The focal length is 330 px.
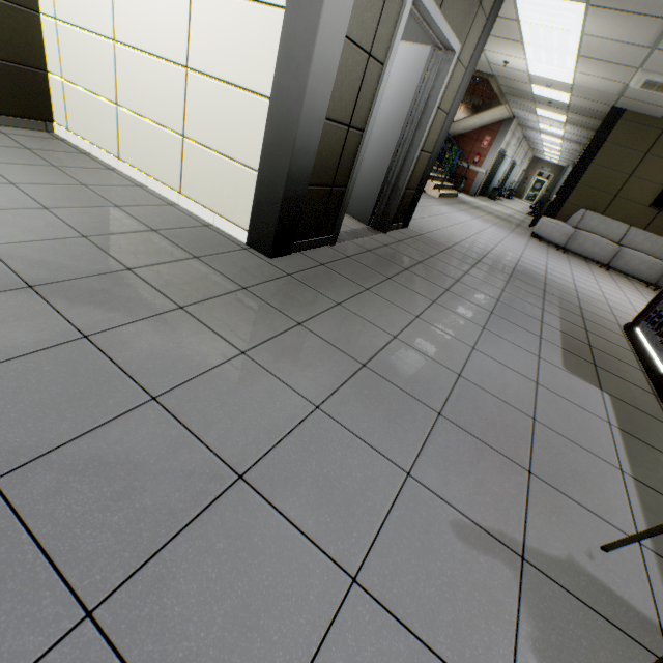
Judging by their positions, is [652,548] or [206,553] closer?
[206,553]

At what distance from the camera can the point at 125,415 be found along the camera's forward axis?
1.26 metres

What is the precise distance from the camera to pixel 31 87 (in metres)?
3.66

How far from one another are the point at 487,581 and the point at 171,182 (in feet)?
12.4

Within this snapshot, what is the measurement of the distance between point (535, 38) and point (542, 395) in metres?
7.03

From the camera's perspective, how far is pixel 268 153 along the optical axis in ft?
8.27

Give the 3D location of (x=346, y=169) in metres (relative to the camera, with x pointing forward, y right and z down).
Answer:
(3.16, 0.14, -1.55)

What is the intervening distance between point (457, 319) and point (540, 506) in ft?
5.73

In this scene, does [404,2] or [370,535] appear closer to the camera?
[370,535]

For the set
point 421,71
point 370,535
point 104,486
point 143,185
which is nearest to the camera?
point 104,486

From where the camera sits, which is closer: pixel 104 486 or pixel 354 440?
pixel 104 486

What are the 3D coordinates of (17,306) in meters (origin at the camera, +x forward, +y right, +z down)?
(1.55, -1.47, -0.12)

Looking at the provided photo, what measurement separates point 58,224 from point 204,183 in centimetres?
119

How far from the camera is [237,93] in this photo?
8.29ft

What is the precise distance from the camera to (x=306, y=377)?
68.8 inches

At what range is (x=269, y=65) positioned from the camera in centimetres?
232

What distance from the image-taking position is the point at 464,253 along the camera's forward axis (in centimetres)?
528

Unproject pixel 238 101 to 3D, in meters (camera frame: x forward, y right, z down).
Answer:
(2.54, -0.71, -1.77)

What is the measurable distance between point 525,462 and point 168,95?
12.6 feet

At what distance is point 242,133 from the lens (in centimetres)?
262

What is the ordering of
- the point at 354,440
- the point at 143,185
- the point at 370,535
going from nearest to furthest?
the point at 370,535
the point at 354,440
the point at 143,185

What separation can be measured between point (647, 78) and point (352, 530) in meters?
8.64

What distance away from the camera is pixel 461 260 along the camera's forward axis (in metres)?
4.83
